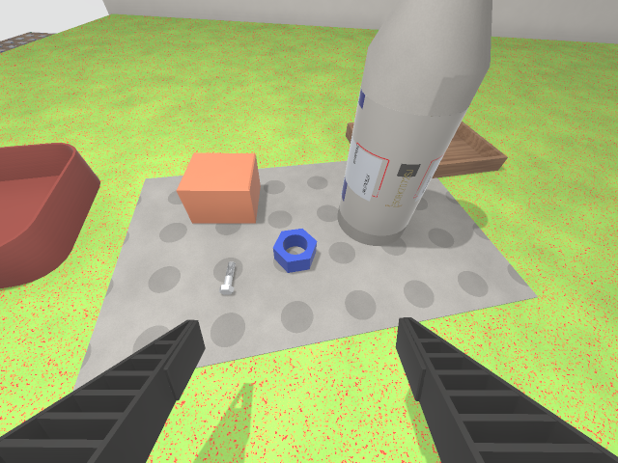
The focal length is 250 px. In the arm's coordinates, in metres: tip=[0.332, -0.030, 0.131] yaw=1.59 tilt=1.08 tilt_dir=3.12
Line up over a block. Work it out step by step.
Block: pixel (220, 188)
Going straight down, the gripper lands at: (297, 367)
Gap right in the picture ≈ -0.069 m
Gap up in the picture ≈ 0.123 m
Picture right, in the arm's axes = (cos(yaw), sin(yaw)) = (cos(1.59), sin(1.59)) = (-0.019, 1.000)
Picture up, in the arm's axes = (-sin(yaw), cos(yaw)) = (-1.000, -0.019)
Move = gap right × picture right + gap up × picture up = -0.069 × (-0.019, 1.000) + 0.123 × (-1.000, -0.019) = (-0.122, -0.071) m
New position = tip + move = (0.332, -0.030) + (-0.122, -0.071) = (0.210, -0.101) m
Distance to move = √((-0.122)² + (-0.071)²) = 0.141 m
Lined up before the move (within 0.02 m)? 0.141 ≥ 0.02, so no
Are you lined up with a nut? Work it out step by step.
Nut: pixel (294, 241)
Going straight down, the gripper lands at: (297, 367)
Gap right in the picture ≈ -0.007 m
Gap up in the picture ≈ 0.097 m
Picture right, in the arm's axes = (cos(yaw), sin(yaw)) = (cos(1.59), sin(1.59)) = (-0.019, 1.000)
Picture up, in the arm's axes = (-sin(yaw), cos(yaw)) = (-1.000, -0.019)
Move = gap right × picture right + gap up × picture up = -0.007 × (-0.019, 1.000) + 0.097 × (-1.000, -0.019) = (-0.097, -0.009) m
New position = tip + move = (0.332, -0.030) + (-0.097, -0.009) = (0.235, -0.039) m
Distance to move = √((-0.097)² + (-0.009)²) = 0.097 m
Lined up (within 0.02 m)? 0.097 ≥ 0.02, so no
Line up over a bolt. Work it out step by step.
Bolt: pixel (229, 279)
Going straight down, the gripper lands at: (297, 367)
Gap right in the picture ≈ -0.056 m
Gap up in the picture ≈ 0.059 m
Picture right, in the arm's axes = (cos(yaw), sin(yaw)) = (cos(1.59), sin(1.59)) = (-0.019, 1.000)
Picture up, in the arm's axes = (-sin(yaw), cos(yaw)) = (-1.000, -0.019)
Move = gap right × picture right + gap up × picture up = -0.056 × (-0.019, 1.000) + 0.059 × (-1.000, -0.019) = (-0.058, -0.057) m
New position = tip + move = (0.332, -0.030) + (-0.058, -0.057) = (0.274, -0.087) m
Distance to move = √((-0.058)² + (-0.057)²) = 0.081 m
Lined up before the move (within 0.02 m)? 0.081 ≥ 0.02, so no
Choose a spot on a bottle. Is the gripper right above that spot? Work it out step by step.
Bottle: pixel (410, 110)
Going straight down, the gripper lands at: (297, 367)
Gap right in the picture ≈ 0.057 m
Gap up in the picture ≈ 0.103 m
Picture right, in the arm's axes = (cos(yaw), sin(yaw)) = (cos(1.59), sin(1.59)) = (-0.019, 1.000)
Picture up, in the arm's axes = (-sin(yaw), cos(yaw)) = (-1.000, -0.019)
Move = gap right × picture right + gap up × picture up = 0.057 × (-0.019, 1.000) + 0.103 × (-1.000, -0.019) = (-0.104, 0.055) m
New position = tip + move = (0.332, -0.030) + (-0.104, 0.055) = (0.228, 0.025) m
Distance to move = √((-0.104)² + 0.055²) = 0.118 m
Lined up (within 0.02 m)? 0.118 ≥ 0.02, so no
